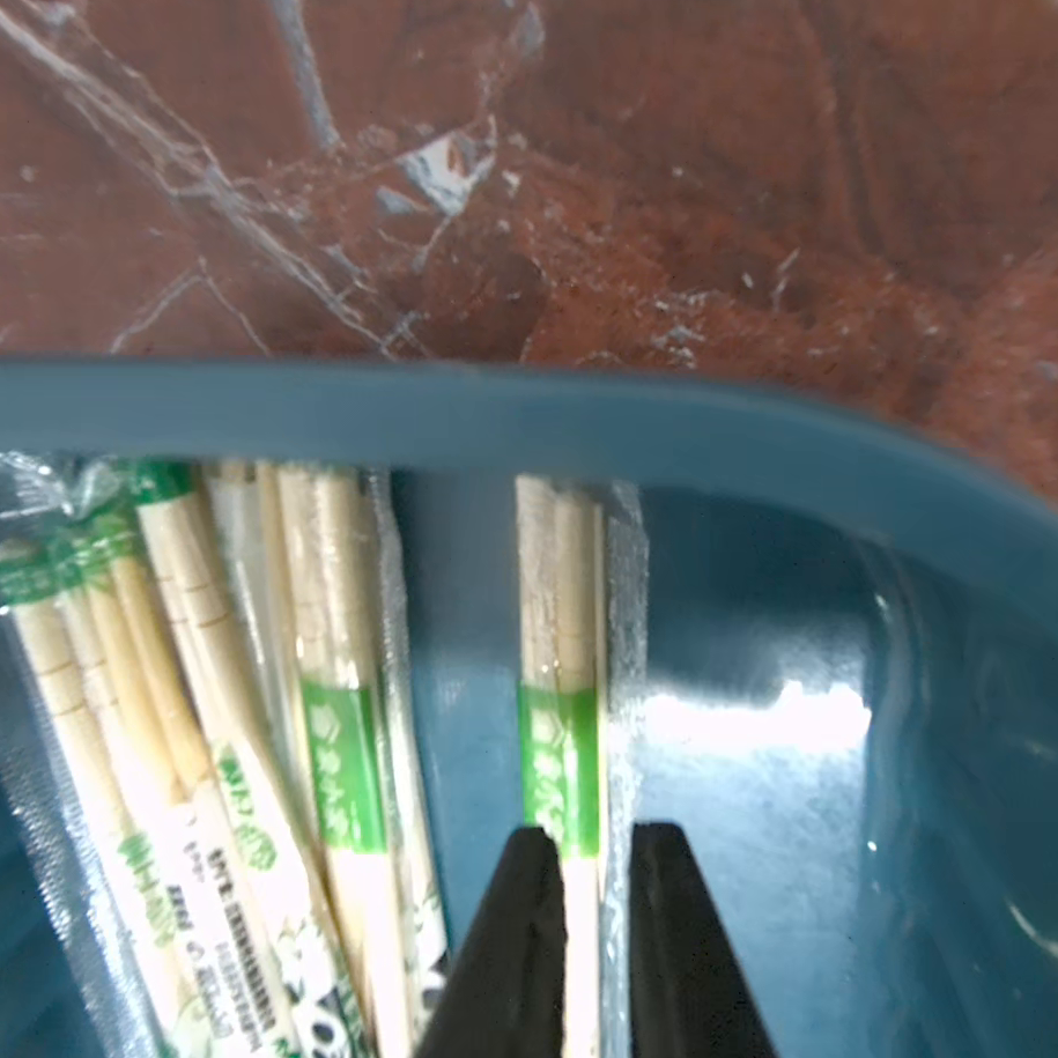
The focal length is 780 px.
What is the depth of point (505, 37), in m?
0.10
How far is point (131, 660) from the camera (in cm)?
11.0
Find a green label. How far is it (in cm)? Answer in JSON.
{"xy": [556, 715], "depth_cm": 11.4}
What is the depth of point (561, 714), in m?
0.11
